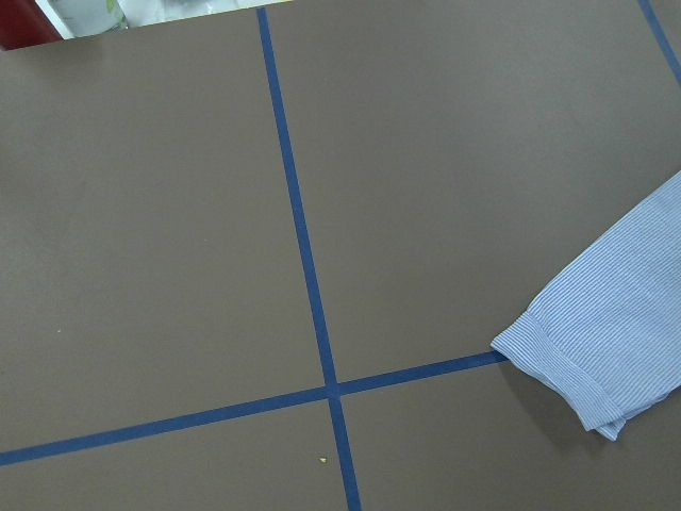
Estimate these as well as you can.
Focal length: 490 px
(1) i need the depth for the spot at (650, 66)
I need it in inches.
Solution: About 19.6 in.
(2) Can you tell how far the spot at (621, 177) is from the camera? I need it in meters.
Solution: Maybe 0.464 m.
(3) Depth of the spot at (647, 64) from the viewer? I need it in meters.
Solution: Close to 0.499 m.
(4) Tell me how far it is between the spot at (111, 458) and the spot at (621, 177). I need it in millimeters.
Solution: Straight line: 511 mm.
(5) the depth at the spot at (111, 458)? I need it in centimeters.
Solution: Looks like 39.6 cm.
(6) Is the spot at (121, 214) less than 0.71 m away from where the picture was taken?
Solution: Yes
